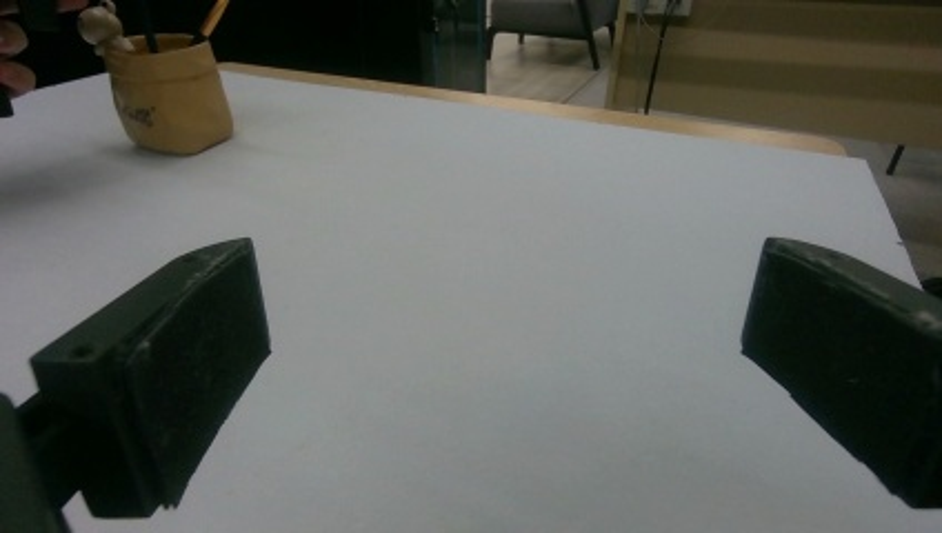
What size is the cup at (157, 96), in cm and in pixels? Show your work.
True size ≈ 8.2 cm
Endpoints: (116, 109), (220, 78)
Size in the image = √((220 - 116)² + (109 - 78)²) = 109 px
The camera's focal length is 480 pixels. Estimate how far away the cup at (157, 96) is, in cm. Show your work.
Distance from the camera = focal length × true size / size in the image = 480 × 8.2 / 109 = 36.1 cm
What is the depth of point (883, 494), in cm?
15.0
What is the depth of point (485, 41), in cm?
207.4
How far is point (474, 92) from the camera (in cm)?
209.7
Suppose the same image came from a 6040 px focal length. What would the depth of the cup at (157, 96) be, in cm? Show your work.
Distance from the camera = focal length × true size / size in the image = 6040 × 8.2 / 109 = 454.4 cm
